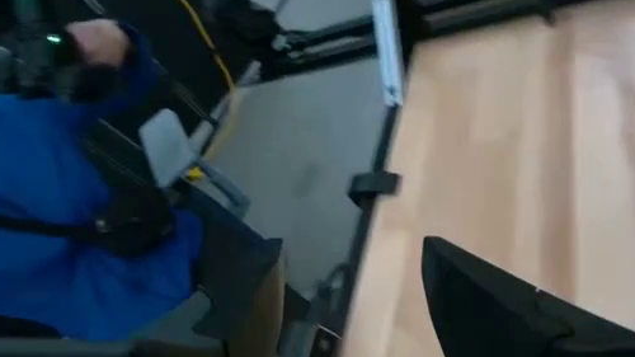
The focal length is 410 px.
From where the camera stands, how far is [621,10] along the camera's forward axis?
1.407ft

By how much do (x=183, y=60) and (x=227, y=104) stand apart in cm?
35.1

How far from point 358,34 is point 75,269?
0.609 meters

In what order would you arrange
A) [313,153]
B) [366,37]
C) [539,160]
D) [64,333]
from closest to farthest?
[539,160] → [366,37] → [64,333] → [313,153]

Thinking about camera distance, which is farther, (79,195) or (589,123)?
(79,195)

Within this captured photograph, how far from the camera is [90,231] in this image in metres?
0.697

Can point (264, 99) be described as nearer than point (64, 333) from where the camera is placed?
No

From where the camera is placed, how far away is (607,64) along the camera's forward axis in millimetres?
402

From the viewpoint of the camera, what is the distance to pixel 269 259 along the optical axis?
0.089 metres

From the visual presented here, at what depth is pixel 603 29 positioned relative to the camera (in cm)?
42.7

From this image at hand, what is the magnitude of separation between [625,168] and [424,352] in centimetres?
22.5

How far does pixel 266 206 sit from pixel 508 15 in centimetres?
136.5

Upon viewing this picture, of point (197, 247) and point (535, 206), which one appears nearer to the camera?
point (535, 206)

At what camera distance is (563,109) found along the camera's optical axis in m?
0.400

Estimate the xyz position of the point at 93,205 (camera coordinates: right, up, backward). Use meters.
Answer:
(-0.398, -0.047, -0.721)

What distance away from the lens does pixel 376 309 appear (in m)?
0.383

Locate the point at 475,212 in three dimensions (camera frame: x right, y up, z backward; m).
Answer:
(0.148, -0.032, -0.387)

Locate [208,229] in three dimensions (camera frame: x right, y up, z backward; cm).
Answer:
(-23.9, -11.2, -89.9)

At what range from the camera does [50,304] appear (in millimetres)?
660

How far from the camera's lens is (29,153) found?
2.197 ft

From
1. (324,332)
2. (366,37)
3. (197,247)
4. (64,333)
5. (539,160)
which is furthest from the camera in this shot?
(197,247)

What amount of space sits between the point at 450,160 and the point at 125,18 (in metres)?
2.135
